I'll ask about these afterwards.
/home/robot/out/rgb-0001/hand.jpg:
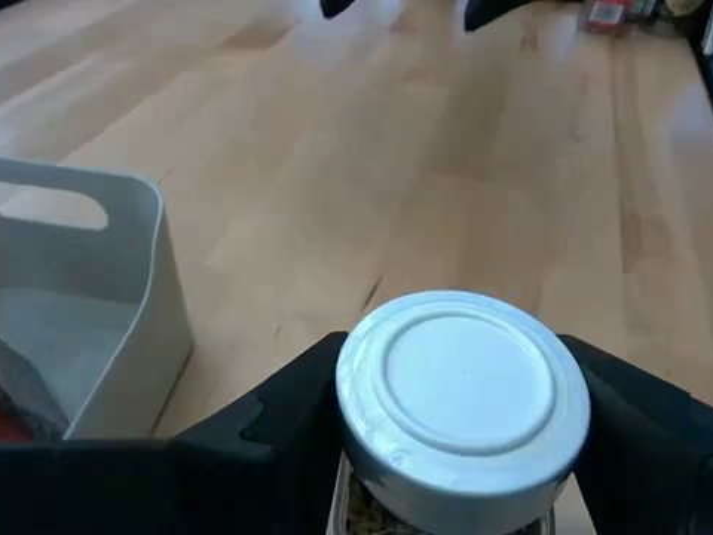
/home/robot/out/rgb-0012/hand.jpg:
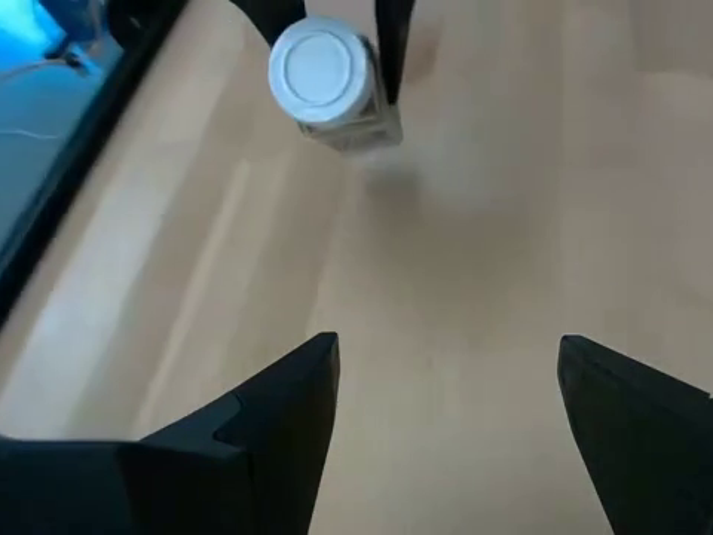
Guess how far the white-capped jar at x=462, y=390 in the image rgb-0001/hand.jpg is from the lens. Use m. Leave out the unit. 0.081
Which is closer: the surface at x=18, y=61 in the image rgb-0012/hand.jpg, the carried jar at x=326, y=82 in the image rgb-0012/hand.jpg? carried jar at x=326, y=82 in the image rgb-0012/hand.jpg
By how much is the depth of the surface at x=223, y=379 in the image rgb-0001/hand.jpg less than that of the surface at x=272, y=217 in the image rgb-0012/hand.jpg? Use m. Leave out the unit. 0.108
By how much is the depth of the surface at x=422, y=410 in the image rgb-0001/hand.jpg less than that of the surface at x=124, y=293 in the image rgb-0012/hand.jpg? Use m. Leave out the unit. 0.271
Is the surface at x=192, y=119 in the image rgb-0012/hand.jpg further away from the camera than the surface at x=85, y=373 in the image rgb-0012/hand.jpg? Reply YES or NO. YES
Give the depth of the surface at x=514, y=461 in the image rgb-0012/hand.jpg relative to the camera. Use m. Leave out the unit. 0.218
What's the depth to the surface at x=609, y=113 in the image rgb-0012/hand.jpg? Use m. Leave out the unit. 0.295
